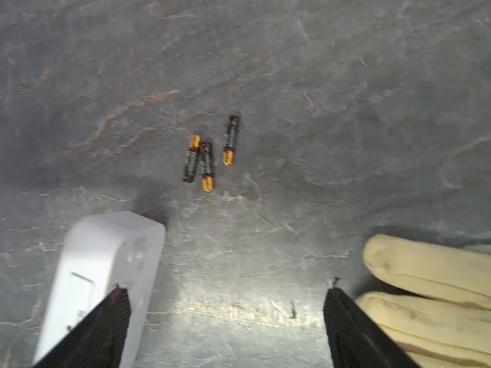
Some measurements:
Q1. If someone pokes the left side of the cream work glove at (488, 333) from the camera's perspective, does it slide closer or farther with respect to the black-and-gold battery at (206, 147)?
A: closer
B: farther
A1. B

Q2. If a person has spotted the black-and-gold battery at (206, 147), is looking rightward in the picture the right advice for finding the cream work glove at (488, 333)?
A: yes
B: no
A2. A

